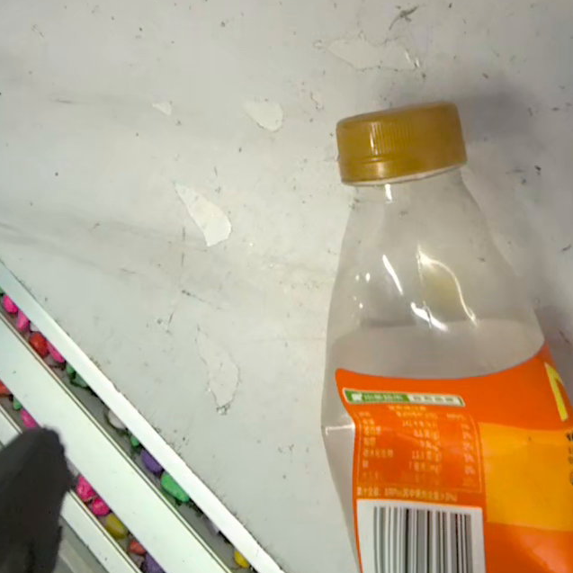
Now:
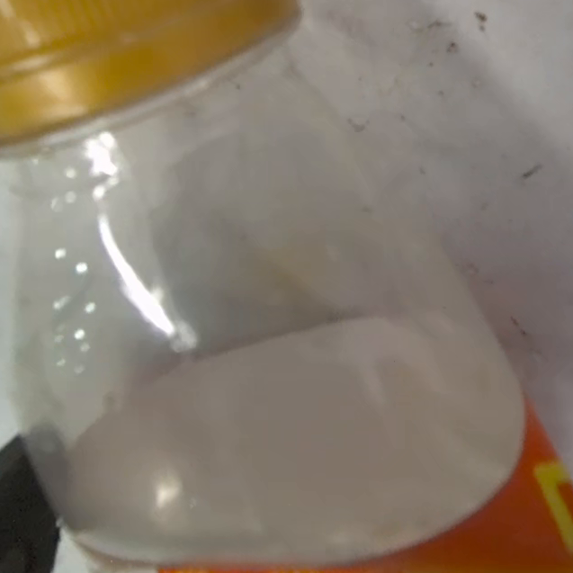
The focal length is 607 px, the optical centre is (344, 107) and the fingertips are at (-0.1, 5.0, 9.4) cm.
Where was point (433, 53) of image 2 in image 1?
[515, 183]
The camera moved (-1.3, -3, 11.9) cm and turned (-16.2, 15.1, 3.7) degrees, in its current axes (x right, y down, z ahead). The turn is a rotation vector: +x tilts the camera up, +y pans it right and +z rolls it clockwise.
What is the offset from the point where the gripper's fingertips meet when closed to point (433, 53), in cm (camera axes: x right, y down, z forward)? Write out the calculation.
In image 1: (515, 183)
Lens distortion: small
Corrected for the turn = (515, 183) rotated by (16.2, -15.1, -3.7) degrees = (349, 4)
Disparity in x = 349 - 433 = -84 px
Pixels from centre = 349 - 344 = 5 px
Depth = (focal length * move right - pixels from centre * move ahead) / disparity = (607 * (-1.3) - 5 * 11.9) / (-84) = (-789.1 - 59.5) / (-84) = -848.6 / (-84) = 10.1 cm
Right of the camera = (x - centre x) * depth / focal length = (433 - 344) * 10.1 / 607 = 1.5 cm
Down from the camera = (y - centre y) * depth / focal length = (53 - 107) * 10.1 / 607 = -0.9 cm
From the fingertips = (right, down, depth) - fingertips = (1.5, -0.9, 10.1) - (-0.1, 5.0, 9.4) = (1.6, -5.9, 0.7) cm
Is that point where the fingertips would close? no
